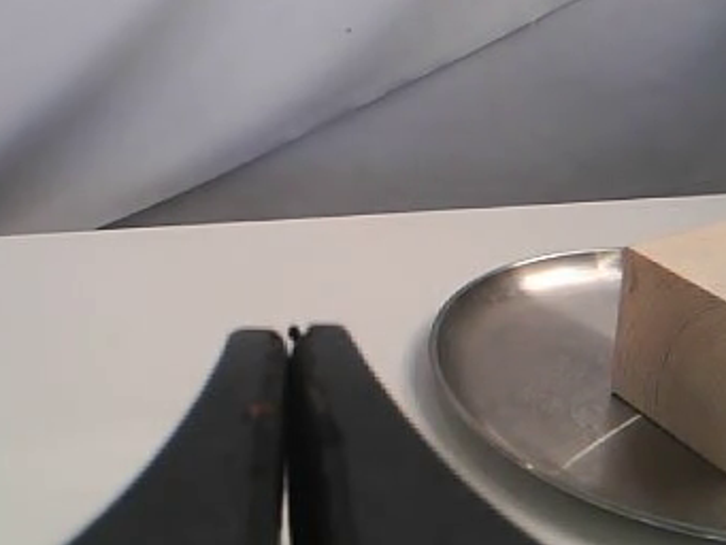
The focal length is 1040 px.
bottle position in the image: can't see any bottle
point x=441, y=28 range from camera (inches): 28.0
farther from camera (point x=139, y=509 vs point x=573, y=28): point x=573, y=28
